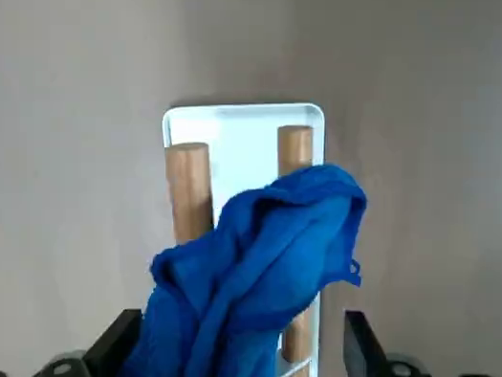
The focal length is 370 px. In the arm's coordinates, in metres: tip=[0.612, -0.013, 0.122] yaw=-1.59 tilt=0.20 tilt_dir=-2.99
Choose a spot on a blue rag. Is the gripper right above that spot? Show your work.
Blue rag: at (232, 286)
Going straight down, the gripper lands at: (245, 318)
Offset right in the picture ≈ -0.004 m
Offset up in the picture ≈ 0.032 m
Picture right, in the arm's axes = (cos(yaw), sin(yaw)) = (cos(-1.59), sin(-1.59)) = (-0.019, -1.000)
Picture up, in the arm's axes = (-sin(yaw), cos(yaw)) = (1.000, -0.019)
Move = offset right × picture right + offset up × picture up = -0.004 × (-0.019, -1.000) + 0.032 × (1.000, -0.019) = (0.032, 0.003) m
New position = tip + move = (0.612, -0.013) + (0.032, 0.003) = (0.644, -0.010) m
Distance to move = √(0.032² + 0.003²) = 0.032 m
Lined up (within 0.02 m)? 0.032 ≥ 0.02, so no
